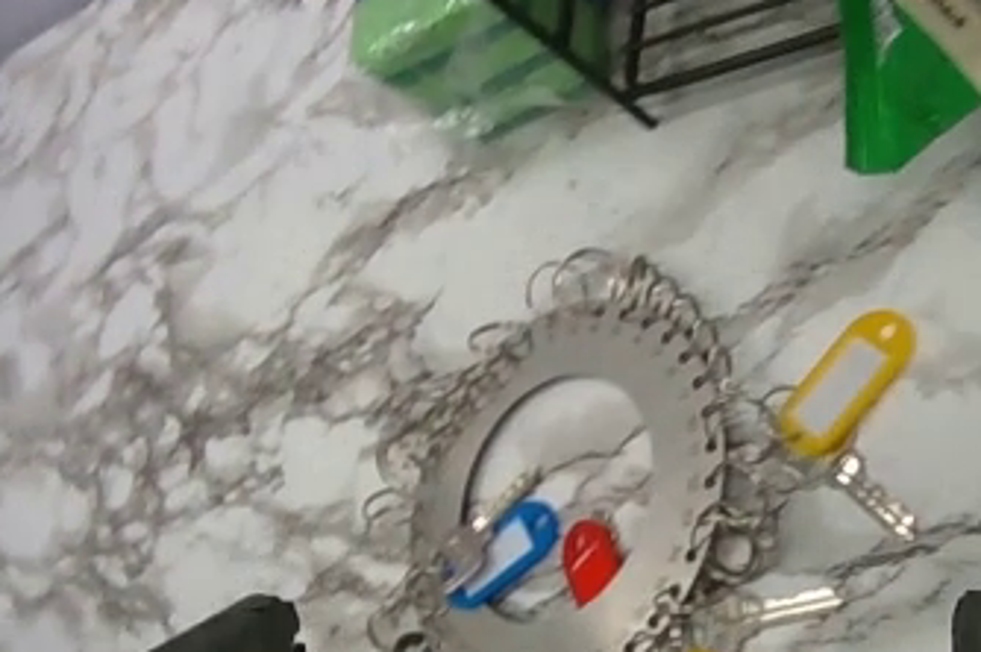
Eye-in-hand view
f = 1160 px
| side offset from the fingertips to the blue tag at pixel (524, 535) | 4.1 cm to the left |
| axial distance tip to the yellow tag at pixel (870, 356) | 15.6 cm |
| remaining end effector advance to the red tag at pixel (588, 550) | 14.0 cm |
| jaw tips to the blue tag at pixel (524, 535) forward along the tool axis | 15.5 cm |
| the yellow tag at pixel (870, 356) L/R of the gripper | Right |
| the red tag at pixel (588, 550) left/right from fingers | 1.8 cm to the left |
